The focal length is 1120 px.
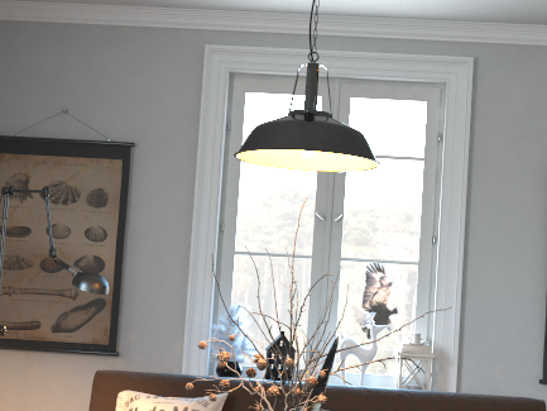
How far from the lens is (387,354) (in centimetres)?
586

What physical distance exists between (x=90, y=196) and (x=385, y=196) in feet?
5.17

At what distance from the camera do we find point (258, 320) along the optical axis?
234 inches

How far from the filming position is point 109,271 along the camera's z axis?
5966 mm

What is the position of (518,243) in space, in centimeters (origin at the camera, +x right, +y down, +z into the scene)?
(128, 20, 581)

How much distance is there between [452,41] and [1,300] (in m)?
2.77

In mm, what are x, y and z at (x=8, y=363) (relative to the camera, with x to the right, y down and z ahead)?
(-1411, 842, 6006)

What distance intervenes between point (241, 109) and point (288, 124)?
242cm

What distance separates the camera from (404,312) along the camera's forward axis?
588 cm

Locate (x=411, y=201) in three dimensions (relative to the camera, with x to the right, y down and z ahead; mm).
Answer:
(733, -20, 5939)

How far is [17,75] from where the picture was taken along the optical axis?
20.2 ft

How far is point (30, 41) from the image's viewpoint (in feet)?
20.3

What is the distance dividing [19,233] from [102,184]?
1.70 ft

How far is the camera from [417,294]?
5878mm

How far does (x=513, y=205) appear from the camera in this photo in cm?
584

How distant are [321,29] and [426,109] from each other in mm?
704

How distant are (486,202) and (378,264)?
66 centimetres

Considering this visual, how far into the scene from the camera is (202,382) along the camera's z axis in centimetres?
531
